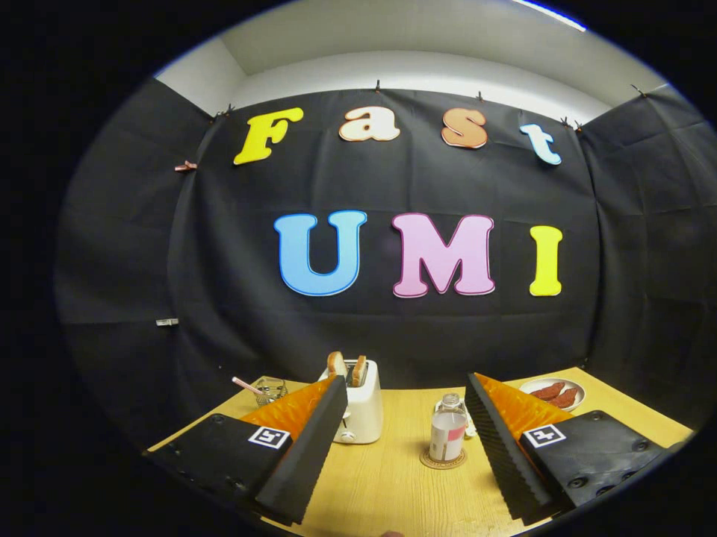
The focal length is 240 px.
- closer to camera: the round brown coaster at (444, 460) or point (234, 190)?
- the round brown coaster at (444, 460)
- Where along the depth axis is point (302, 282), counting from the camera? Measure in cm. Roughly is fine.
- approximately 78 cm
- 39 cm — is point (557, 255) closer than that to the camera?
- no
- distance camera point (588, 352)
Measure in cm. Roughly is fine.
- approximately 69 cm
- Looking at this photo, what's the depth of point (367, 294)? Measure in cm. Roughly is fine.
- approximately 77 cm
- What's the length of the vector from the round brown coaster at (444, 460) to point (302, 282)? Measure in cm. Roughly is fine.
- approximately 68 cm
